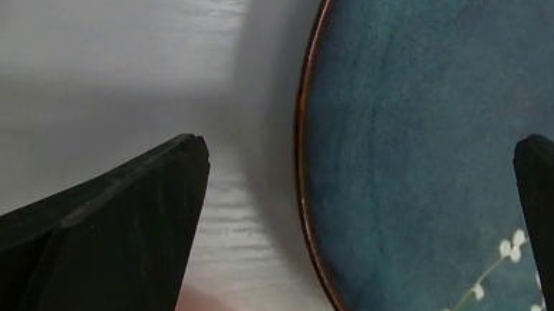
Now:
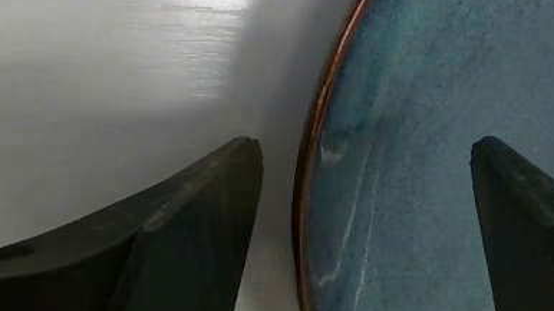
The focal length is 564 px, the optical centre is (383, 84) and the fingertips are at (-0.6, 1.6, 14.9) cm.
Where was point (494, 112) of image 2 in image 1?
[489, 63]
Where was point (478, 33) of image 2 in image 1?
out of view
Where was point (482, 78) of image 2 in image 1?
[478, 28]
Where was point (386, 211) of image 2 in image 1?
[382, 135]
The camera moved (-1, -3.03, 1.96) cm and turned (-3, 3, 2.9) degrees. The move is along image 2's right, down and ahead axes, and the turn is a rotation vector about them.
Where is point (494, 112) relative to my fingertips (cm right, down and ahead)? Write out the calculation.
Match in image 1: (489, 63)
Lens distortion: small
Corrected for the turn = (489, 63) rotated by (3, -3, -2.9) degrees = (457, 29)
Shift in y = 29 - 112 = -83 px
Pixels from centre = 29 - 84 = -55 px
Depth = (focal length · move down - pixels from centre · move ahead) / shift = (564 · (-3.03) - (-55) · 1.96) / (-83) = (-1708.92 - (-107.8)) / (-83) = -1601.12 / (-83) = 19.3 cm
Right of the camera = (x - centre x) · depth / focal length = (494 - 383) · 19.3 / 564 = 3.8 cm
Down from the camera = (y - centre y) · depth / focal length = (112 - 84) · 19.3 / 564 = 1.0 cm
Offset = (right, down, depth) - fingertips = (3.8, 1.0, 19.3) - (-0.6, 1.6, 14.9) = (4.4, -0.6, 4.4) cm
Would the fingertips close on that exact spot? no
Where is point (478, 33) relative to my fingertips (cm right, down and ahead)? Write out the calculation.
Match in image 1: out of view, so can't triangulate
Depth ≈ 17.1 cm
Right of the camera = (x - centre x) · depth / focal length = (478 - 383) · 17.1 / 564 = 2.9 cm
Down from the camera = (y - centre y) · depth / focal length = (33 - 84) · 17.1 / 564 = -1.5 cm
Offset = (right, down, depth) - fingertips = (2.9, -1.5, 17.1) - (-0.6, 1.6, 14.9) = (3.5, -3.1, 2.2) cm
Would the fingertips close on that exact spot? no
